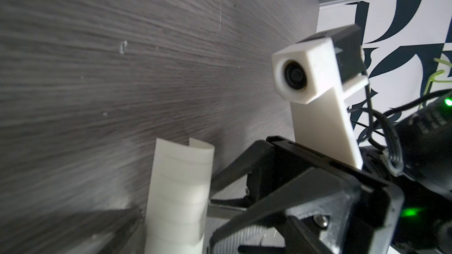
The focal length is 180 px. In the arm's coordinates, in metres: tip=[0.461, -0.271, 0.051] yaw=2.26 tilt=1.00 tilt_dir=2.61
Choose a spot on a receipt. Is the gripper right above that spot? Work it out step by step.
Receipt: pixel (177, 215)
Spot straight below the gripper: (211, 226)
Offset right in the image ≈ -0.010 m
Offset up in the image ≈ 0.005 m
Image right, in the arm's axes = (cos(yaw), sin(yaw)) = (cos(2.26), sin(2.26)) = (-0.636, 0.772)
Image up, in the arm's axes = (-sin(yaw), cos(yaw)) = (-0.772, -0.636)
Move = offset right × image right + offset up × image up = -0.010 × (-0.636, 0.772) + 0.005 × (-0.772, -0.636) = (0.003, -0.011) m
Target = tip + move = (0.461, -0.271) + (0.003, -0.011) = (0.464, -0.282) m
Distance to move = √(0.003² + (-0.011)²) = 0.011 m
Lined up (within 0.02 m)? 0.011 < 0.02, so yes
